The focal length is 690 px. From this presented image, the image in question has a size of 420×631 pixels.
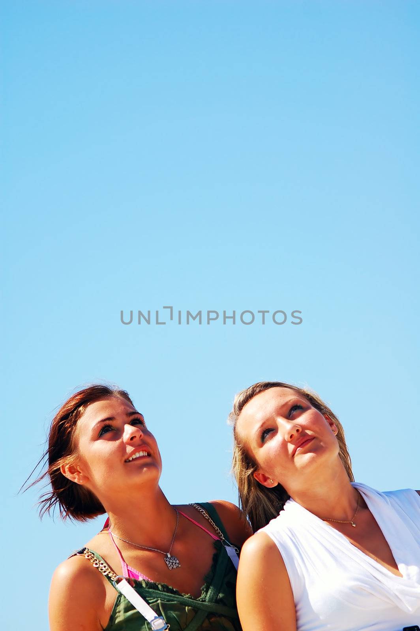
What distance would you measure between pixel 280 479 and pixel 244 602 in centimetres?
113

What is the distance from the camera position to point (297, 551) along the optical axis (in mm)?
5008

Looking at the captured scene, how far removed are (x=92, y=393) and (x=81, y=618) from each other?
6.34ft

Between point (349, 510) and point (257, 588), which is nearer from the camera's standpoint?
point (257, 588)

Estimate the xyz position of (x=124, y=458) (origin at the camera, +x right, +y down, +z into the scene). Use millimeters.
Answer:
(-675, 1133, 5438)

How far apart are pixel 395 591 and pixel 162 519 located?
6.19 feet

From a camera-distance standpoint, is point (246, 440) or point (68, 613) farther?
point (246, 440)

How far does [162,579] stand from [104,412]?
1.43 meters

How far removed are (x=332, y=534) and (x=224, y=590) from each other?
91 cm

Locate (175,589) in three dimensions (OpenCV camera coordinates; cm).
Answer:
(-25, 203, 508)

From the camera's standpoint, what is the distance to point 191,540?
18.2 ft

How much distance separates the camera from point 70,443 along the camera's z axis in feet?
19.5

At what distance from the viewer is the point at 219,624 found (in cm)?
500

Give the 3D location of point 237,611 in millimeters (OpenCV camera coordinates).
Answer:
(202, 2212, 5141)

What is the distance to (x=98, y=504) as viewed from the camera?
6.11 m

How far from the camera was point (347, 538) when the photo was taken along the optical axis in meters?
5.25

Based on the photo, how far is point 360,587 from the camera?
4.80m

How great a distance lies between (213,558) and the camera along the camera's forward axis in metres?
5.40

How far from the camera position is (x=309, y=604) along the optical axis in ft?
15.6

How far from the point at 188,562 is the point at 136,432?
108 cm
